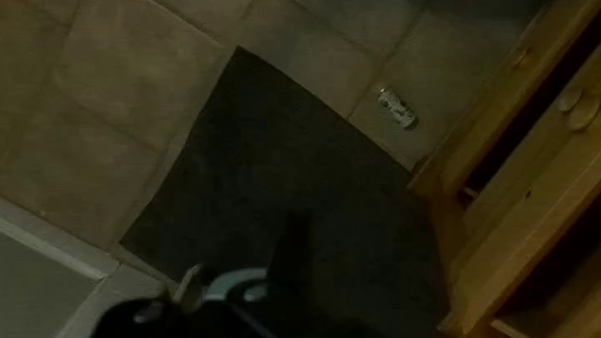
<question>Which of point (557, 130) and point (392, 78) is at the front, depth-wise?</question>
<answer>point (557, 130)</answer>
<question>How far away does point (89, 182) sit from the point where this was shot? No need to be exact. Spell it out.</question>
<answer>one hundred fifty-six centimetres</answer>
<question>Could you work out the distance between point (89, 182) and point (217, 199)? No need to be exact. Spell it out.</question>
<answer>thirty-two centimetres</answer>
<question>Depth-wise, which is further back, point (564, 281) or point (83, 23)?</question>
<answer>point (83, 23)</answer>
